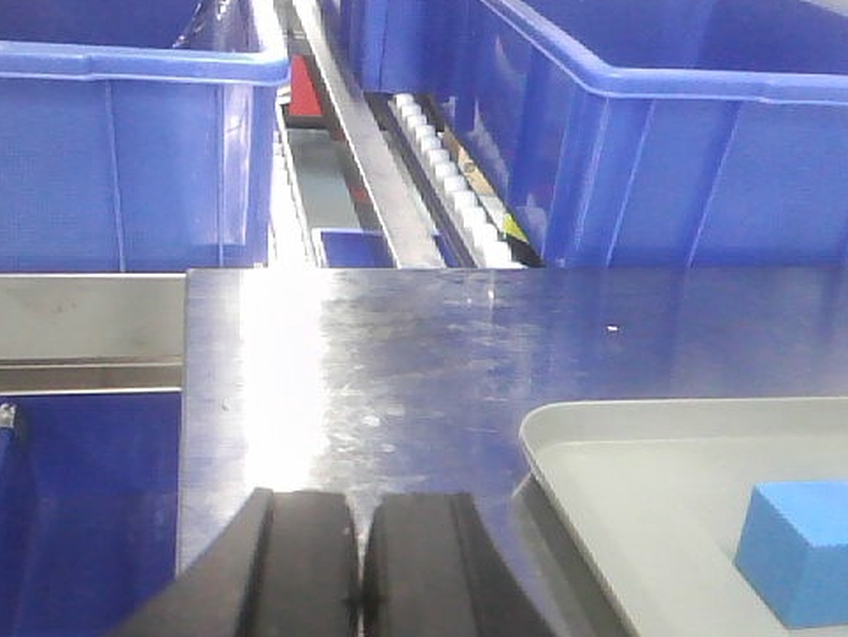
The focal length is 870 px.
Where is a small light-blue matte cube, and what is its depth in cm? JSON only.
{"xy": [820, 551], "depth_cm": 28.2}
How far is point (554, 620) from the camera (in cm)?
30.6
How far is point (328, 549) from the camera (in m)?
0.103
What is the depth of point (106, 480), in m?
1.212
